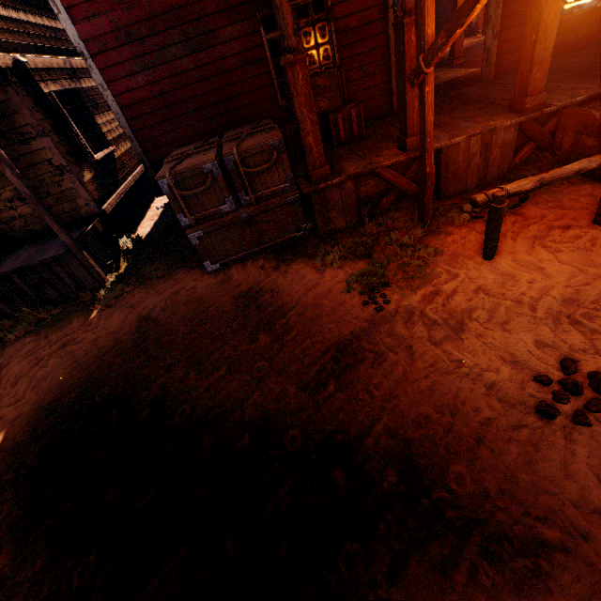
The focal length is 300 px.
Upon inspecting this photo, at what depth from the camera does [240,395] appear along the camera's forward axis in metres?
3.39

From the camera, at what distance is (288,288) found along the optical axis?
4648 mm

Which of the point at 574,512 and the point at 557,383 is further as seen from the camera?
the point at 557,383

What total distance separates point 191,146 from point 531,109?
236 inches

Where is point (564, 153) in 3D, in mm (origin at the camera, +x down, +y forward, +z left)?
(-2457, 5023, -4419)

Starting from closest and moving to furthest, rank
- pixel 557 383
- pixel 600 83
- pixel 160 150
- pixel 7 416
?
pixel 557 383 < pixel 7 416 < pixel 600 83 < pixel 160 150

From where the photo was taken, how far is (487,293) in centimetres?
359

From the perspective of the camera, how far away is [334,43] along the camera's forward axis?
6090 millimetres

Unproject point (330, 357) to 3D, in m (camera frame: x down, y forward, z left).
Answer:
(0.65, 3.46, -0.34)

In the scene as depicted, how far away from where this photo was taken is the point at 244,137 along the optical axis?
16.6 ft

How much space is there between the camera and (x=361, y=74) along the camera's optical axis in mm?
6520

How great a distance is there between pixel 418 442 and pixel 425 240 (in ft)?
10.3

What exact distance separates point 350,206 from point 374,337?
2.74m

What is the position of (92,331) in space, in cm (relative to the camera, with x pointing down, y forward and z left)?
(54, 515, 356)

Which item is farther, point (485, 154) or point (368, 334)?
point (485, 154)

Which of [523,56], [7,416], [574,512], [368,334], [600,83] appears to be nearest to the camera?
[574,512]

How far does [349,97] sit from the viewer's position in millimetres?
6746

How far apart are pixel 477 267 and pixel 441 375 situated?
1788 millimetres

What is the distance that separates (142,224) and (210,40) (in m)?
5.04

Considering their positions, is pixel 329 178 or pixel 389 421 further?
pixel 329 178

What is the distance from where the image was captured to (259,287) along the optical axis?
4871mm

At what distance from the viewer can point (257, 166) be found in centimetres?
488

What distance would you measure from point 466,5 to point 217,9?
4783mm
